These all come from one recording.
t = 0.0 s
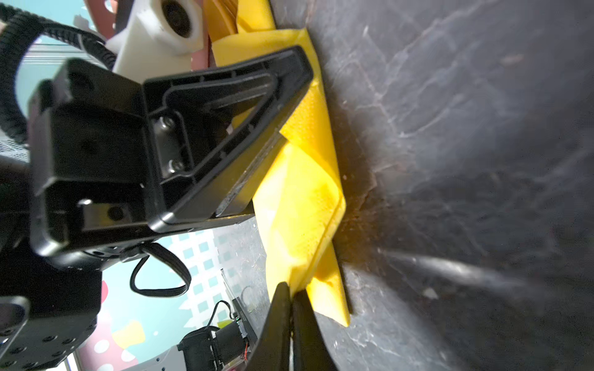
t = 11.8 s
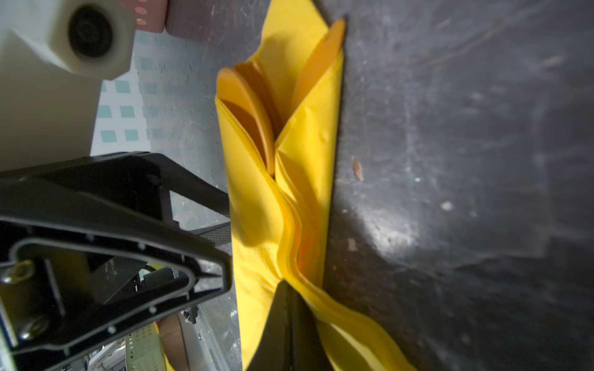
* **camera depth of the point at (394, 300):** 6.2 cm
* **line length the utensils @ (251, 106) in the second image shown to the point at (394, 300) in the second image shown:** 7.8 cm
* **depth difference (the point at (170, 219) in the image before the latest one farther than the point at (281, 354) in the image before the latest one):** 2.2 cm
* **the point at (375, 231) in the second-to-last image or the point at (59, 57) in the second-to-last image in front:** the point at (375, 231) in the second-to-last image
